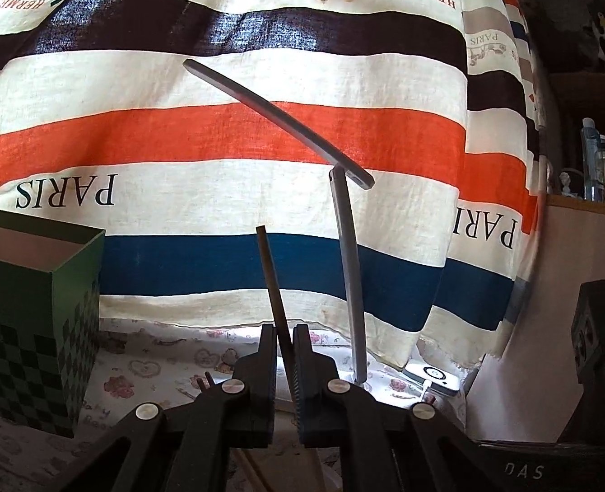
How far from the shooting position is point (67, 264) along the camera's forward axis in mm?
118

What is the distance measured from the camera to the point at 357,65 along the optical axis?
0.25 meters

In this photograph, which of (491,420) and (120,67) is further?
(491,420)

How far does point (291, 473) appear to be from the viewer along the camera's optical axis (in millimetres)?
221

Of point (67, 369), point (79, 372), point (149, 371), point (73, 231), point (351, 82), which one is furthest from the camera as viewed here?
point (351, 82)

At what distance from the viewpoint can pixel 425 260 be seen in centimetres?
23.8

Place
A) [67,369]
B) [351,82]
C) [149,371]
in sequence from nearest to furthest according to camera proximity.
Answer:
1. [67,369]
2. [149,371]
3. [351,82]

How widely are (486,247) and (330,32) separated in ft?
0.97

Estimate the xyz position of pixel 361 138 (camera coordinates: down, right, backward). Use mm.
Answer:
(-108, 60, -262)

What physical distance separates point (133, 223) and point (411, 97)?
11.83 inches

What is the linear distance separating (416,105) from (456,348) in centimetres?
27.1

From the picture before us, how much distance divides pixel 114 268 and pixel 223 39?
0.913ft

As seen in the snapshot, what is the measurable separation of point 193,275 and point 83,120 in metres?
0.20

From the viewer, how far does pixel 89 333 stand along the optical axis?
179mm

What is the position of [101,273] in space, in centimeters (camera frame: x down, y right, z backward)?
(2.6, -20.8, -23.3)

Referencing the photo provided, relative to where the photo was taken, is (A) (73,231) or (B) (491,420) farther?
(B) (491,420)

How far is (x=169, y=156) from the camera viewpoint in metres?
0.25

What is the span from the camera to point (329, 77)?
25.3 cm

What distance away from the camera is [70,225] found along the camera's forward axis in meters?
0.19

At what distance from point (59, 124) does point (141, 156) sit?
0.10 meters

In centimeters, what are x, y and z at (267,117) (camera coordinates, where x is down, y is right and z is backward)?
(-12.6, -3.2, -25.1)

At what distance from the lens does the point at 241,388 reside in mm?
73

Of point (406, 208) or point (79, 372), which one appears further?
point (406, 208)
